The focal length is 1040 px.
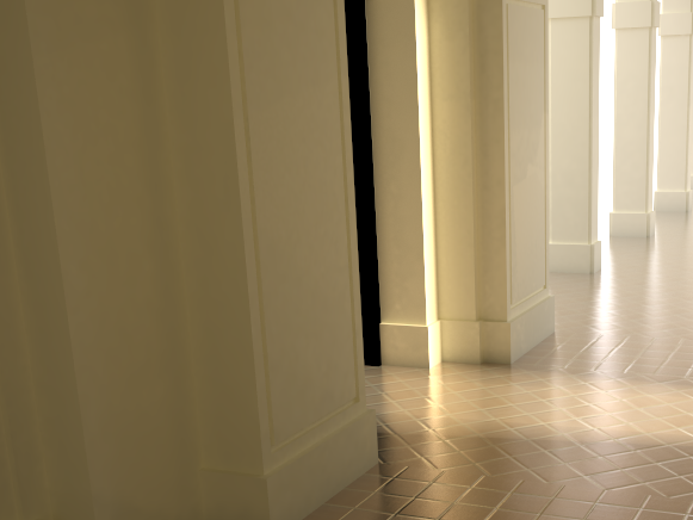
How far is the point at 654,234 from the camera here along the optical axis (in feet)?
61.6

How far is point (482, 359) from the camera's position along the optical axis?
10.5 meters

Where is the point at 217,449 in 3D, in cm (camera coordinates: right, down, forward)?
(-81, 119, 657)

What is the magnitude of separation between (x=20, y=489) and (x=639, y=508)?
3.77 m

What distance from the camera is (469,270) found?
1034 centimetres

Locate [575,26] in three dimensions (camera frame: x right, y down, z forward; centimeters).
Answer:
(319, -322, 1477)

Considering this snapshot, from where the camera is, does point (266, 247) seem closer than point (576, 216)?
Yes

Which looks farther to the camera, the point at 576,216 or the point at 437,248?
the point at 576,216

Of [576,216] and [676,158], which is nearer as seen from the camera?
[576,216]

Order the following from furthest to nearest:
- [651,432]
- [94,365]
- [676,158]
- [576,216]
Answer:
[676,158], [576,216], [651,432], [94,365]

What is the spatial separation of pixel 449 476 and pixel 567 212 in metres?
8.54

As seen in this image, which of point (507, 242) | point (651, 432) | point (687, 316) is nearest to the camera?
point (651, 432)

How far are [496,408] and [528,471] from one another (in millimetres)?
1573

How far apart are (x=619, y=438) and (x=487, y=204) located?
3.10 meters

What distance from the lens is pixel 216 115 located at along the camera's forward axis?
20.2ft

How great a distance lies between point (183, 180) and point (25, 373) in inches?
56.6

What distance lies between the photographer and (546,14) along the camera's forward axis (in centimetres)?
1106

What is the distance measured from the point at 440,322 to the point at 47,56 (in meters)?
5.83

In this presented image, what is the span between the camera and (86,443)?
5.72 metres

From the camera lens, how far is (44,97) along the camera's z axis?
5.47m

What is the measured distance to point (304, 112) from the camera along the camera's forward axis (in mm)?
6789

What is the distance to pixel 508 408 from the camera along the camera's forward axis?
8.88 m

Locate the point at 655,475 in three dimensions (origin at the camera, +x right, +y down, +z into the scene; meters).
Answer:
(2.18, 1.51, 7.12)
